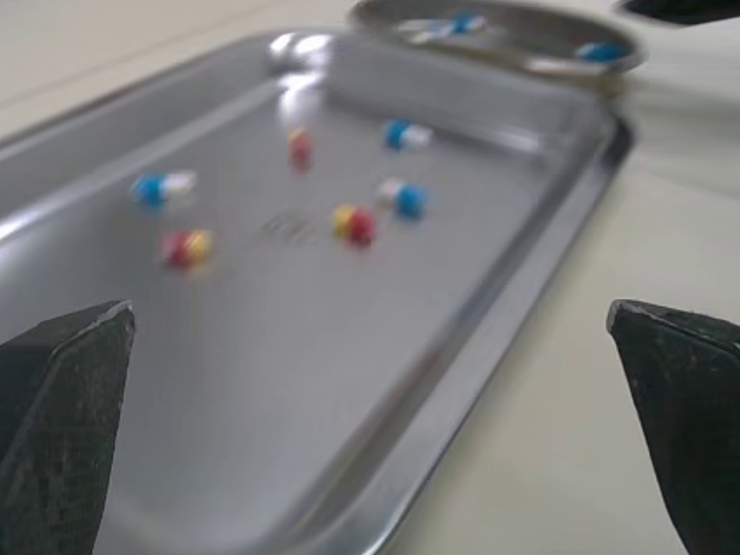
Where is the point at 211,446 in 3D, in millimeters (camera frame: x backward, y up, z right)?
(-175, -43, -41)

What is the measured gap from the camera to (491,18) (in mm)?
473

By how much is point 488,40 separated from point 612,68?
0.100 m

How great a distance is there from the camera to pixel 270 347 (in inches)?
8.18

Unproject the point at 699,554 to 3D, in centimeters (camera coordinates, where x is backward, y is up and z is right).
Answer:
(-8.5, -3.3, 3.9)

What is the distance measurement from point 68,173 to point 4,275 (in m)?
0.061

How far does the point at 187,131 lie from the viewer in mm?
317

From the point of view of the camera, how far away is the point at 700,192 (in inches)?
12.41

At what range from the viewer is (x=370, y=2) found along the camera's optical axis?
452mm

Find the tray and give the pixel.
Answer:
[228, 362]

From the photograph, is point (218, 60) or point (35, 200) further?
point (218, 60)

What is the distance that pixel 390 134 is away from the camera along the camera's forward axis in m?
0.332

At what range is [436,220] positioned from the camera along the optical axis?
0.276m

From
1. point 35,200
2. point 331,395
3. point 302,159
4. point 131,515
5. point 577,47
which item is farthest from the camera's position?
point 577,47

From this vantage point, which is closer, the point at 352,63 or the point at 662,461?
the point at 662,461

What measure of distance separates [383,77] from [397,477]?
0.272 metres

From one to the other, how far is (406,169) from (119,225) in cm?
12.8

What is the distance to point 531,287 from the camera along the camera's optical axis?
0.207 m
